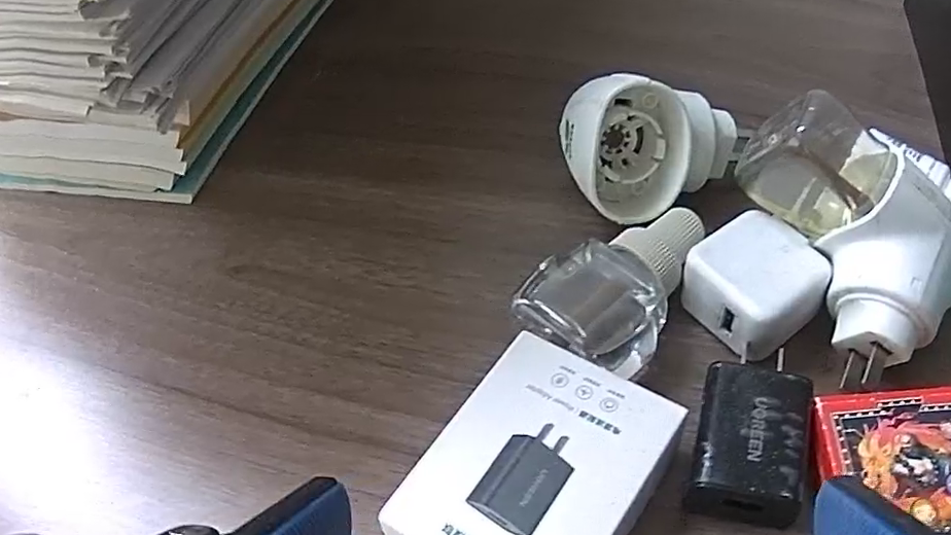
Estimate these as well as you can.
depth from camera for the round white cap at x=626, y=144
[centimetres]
In camera coordinates, the round white cap at x=626, y=144 has a depth of 29.1 cm.
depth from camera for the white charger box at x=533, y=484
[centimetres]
In camera coordinates, the white charger box at x=533, y=484 has a depth of 20.7 cm.
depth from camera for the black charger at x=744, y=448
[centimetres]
In camera coordinates, the black charger at x=744, y=448 has a depth of 22.1 cm.
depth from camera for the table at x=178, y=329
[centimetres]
In camera coordinates, the table at x=178, y=329 has a depth of 27.0 cm.
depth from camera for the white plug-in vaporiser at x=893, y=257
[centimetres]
In camera coordinates, the white plug-in vaporiser at x=893, y=257 has a depth of 24.1 cm.
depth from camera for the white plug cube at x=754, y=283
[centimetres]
In camera coordinates, the white plug cube at x=754, y=283 has a depth of 25.2 cm.
